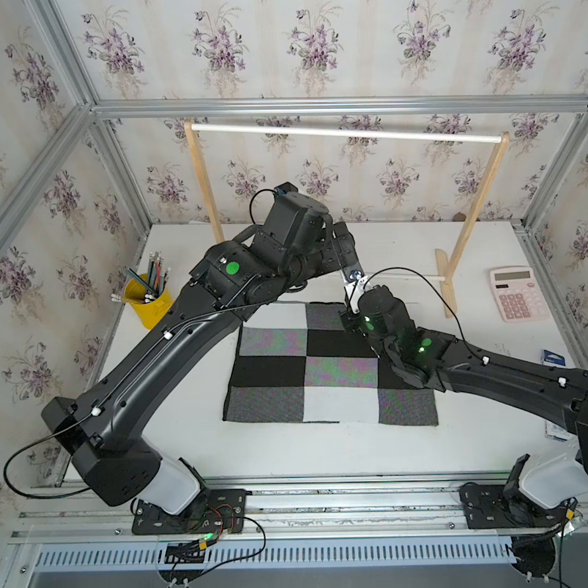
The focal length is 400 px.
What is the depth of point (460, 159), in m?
1.118
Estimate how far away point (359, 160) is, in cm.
112.4
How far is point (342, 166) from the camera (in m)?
1.134
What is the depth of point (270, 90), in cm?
97.1
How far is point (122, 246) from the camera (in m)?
1.149
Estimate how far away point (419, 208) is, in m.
1.247
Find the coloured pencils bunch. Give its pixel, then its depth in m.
(152, 288), 0.957 m
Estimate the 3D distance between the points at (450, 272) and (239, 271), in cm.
73.0
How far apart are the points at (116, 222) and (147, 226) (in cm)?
12.3
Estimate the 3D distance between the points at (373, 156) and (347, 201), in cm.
16.3
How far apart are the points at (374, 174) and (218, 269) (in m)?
0.794
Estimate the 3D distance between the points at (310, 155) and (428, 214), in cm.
42.0
